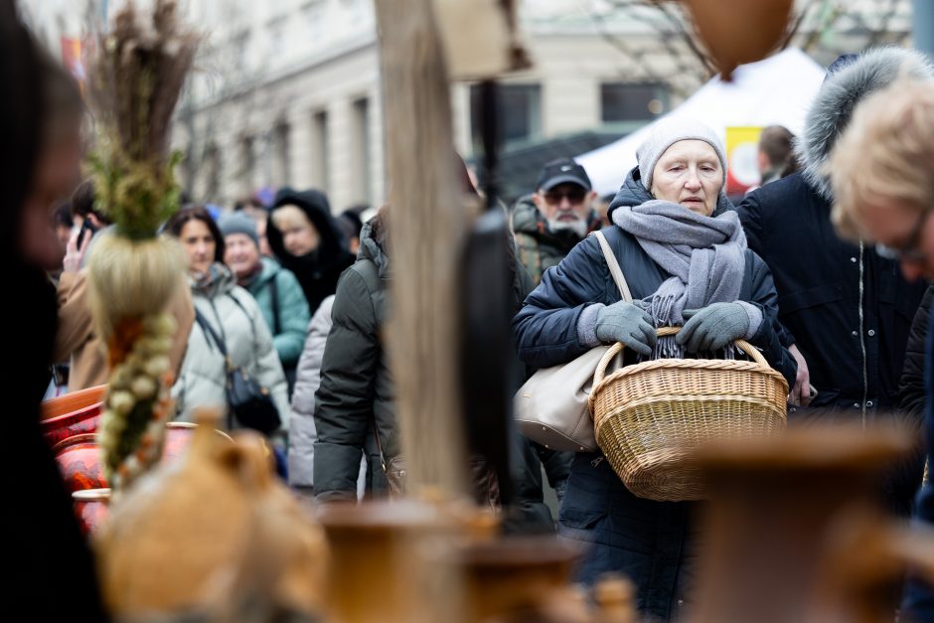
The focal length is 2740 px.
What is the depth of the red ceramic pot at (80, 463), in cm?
735.4
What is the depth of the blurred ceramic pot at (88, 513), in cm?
627.0
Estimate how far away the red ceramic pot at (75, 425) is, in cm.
787.7
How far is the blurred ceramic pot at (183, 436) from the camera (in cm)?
712.6
